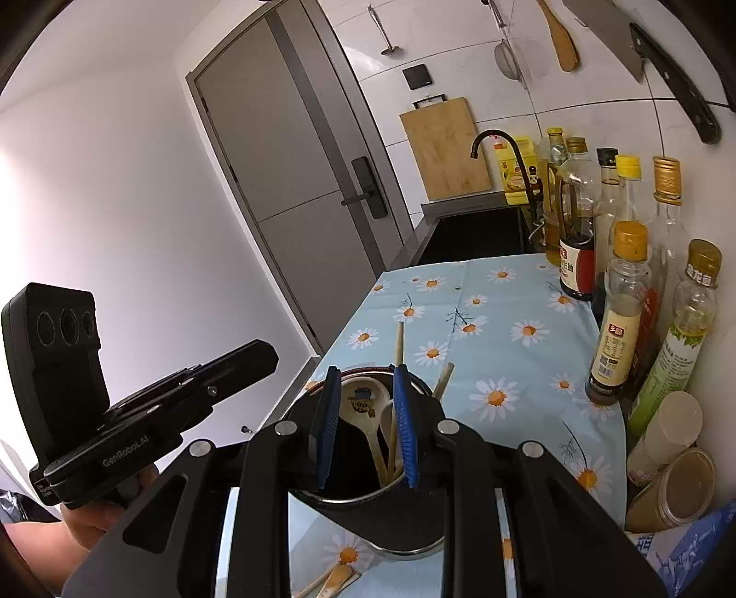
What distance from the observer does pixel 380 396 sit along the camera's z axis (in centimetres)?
20.0

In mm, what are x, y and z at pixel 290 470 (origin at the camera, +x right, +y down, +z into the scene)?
(-20, 45, 66)

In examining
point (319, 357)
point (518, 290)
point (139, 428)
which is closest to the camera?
point (139, 428)

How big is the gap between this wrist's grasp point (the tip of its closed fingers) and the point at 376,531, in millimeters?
112

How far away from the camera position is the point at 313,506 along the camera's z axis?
0.12 metres

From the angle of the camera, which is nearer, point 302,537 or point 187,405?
point 187,405

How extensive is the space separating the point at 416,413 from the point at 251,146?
1522 millimetres

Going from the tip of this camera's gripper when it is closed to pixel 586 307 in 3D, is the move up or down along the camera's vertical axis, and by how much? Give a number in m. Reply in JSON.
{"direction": "up", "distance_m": 0.032}

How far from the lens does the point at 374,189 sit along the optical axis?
1123mm

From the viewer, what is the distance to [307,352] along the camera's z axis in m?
1.97

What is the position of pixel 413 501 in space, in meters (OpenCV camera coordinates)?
(0.027, 0.107, 0.126)

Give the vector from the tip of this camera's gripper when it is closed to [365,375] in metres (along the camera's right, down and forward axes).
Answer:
(-0.001, 0.013, 0.067)

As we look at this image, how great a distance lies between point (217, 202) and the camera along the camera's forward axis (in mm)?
1370

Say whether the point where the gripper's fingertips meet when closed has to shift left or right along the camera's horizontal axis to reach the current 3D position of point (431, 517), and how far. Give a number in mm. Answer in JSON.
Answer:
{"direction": "right", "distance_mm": 44}

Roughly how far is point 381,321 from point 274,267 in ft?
4.11

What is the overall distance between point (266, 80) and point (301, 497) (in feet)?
4.87

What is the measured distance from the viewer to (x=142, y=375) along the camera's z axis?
96.2 cm

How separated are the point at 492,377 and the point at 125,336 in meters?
1.35

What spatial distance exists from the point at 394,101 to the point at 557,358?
39.50 inches

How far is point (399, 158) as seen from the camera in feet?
3.26

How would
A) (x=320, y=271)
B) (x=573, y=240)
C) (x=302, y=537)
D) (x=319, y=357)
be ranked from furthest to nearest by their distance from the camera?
(x=319, y=357)
(x=320, y=271)
(x=573, y=240)
(x=302, y=537)

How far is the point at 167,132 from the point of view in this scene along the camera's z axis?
1.03 meters

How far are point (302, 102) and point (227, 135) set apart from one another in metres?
0.52

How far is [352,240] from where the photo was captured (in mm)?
1333

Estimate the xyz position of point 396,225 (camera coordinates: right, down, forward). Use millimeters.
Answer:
(137, -346, 1189)

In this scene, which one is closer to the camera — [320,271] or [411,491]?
[411,491]
